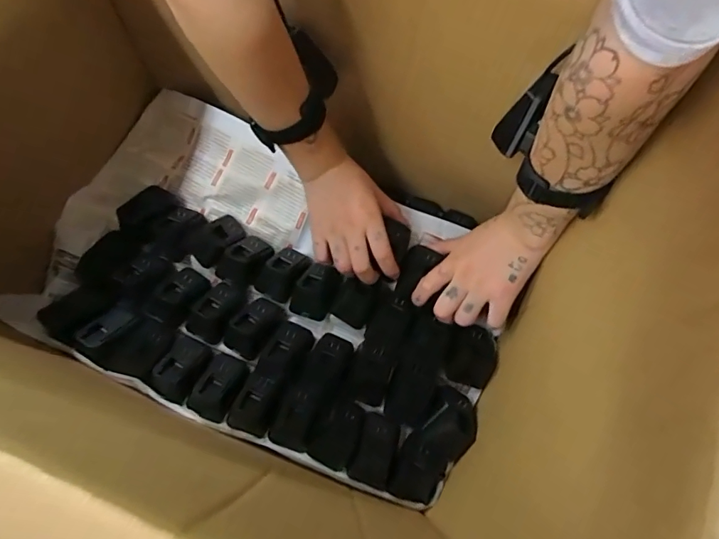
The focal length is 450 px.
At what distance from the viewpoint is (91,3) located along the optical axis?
465 millimetres

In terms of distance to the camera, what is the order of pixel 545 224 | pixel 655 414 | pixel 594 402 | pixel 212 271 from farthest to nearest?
1. pixel 212 271
2. pixel 545 224
3. pixel 594 402
4. pixel 655 414

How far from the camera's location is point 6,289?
1.638 feet

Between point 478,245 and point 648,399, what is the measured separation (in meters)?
0.265

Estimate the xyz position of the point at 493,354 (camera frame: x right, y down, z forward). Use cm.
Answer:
(14.0, 8.9, 48.1)

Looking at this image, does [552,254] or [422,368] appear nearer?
[552,254]

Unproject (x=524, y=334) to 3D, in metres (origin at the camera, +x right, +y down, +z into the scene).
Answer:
(0.157, 0.062, 0.440)

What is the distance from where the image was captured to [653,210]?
283 millimetres

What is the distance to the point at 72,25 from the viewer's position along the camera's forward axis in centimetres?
45.6

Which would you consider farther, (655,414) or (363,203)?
(363,203)

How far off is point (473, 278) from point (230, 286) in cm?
26.1

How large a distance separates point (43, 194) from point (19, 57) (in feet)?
0.492

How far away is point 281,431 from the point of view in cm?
45.0

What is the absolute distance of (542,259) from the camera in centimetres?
44.7

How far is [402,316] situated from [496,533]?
0.695ft

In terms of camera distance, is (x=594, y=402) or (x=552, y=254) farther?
(x=552, y=254)

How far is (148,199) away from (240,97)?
21.4 cm

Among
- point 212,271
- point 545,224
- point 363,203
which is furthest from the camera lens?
point 212,271

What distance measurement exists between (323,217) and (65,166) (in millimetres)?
315

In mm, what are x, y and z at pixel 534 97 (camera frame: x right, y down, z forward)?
(130, -129, 345)

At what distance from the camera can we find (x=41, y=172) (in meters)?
0.489

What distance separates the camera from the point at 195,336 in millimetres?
495

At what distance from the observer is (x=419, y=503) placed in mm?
437
